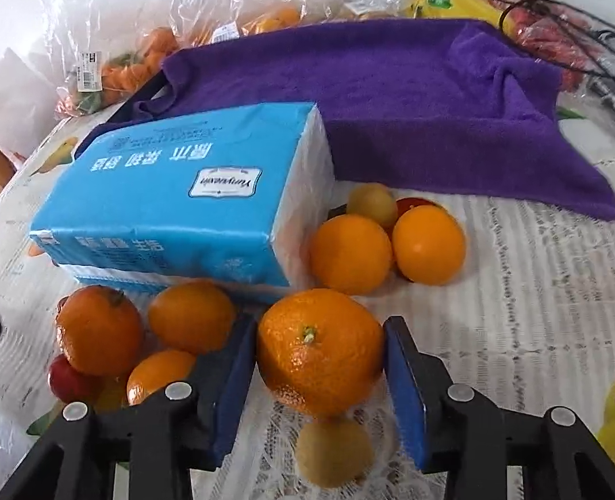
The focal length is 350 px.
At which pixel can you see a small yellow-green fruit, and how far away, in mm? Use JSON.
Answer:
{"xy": [334, 452], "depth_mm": 101}

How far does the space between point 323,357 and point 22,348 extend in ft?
0.70

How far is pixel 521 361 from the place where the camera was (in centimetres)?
12.0

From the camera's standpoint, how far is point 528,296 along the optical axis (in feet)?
0.45

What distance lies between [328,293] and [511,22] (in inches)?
13.11

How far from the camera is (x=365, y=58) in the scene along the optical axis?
0.31 m

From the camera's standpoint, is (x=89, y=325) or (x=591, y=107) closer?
(x=89, y=325)

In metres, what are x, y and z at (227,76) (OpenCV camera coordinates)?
(-0.088, -0.186, 0.345)

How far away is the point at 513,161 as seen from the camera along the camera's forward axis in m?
0.16

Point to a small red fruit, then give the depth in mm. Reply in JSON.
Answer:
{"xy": [69, 382], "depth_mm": 132}

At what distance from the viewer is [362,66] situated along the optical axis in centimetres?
29.8

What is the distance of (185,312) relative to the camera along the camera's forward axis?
13.7 centimetres

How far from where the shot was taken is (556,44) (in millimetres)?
222

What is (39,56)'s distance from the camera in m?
0.48

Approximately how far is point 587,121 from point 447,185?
0.15 m

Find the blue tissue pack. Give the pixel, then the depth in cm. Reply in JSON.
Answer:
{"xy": [198, 201], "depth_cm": 12.8}

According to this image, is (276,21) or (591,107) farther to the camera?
(276,21)

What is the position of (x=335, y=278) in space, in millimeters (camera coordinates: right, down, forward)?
(11, 11, 137)

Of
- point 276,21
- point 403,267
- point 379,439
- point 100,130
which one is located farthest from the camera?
point 276,21

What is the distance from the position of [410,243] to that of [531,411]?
3.38 inches
